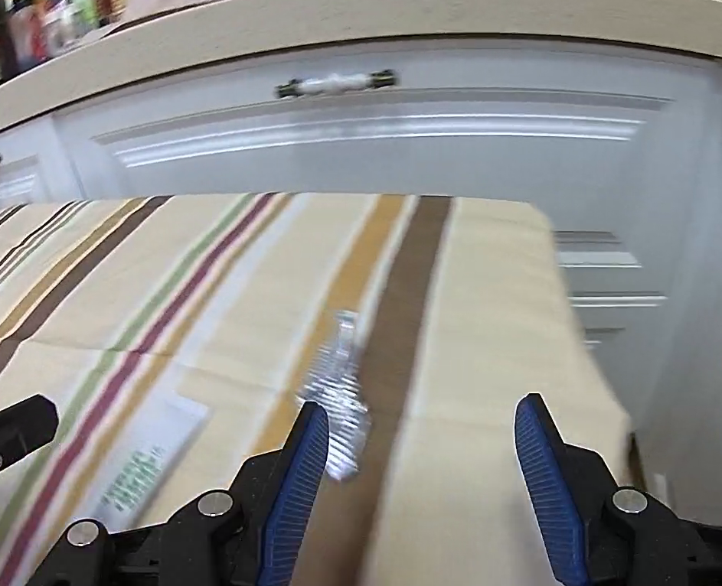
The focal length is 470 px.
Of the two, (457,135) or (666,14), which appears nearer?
(666,14)

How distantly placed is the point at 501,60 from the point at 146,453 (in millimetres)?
417

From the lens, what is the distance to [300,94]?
0.424 m

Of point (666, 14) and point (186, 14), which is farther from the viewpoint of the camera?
point (186, 14)

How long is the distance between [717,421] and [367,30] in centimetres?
57.0

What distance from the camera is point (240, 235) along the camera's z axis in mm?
362

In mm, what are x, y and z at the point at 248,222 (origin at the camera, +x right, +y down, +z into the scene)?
(-94, -58, 380)

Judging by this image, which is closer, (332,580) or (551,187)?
(332,580)

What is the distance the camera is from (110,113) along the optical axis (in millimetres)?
482

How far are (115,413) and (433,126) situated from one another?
37.9 cm

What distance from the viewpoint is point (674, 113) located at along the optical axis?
37.9 cm

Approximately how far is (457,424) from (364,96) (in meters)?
0.352

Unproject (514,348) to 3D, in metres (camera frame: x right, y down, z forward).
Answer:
(0.076, 0.028, 0.225)

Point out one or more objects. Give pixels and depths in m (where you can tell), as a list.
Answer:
- white packet [146, 462]: 0.190 m
- foil wrapper [337, 402]

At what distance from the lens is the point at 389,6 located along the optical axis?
361 millimetres

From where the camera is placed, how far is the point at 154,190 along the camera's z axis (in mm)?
544

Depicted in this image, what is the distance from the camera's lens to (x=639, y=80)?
14.43 inches

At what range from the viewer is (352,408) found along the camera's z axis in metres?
0.197
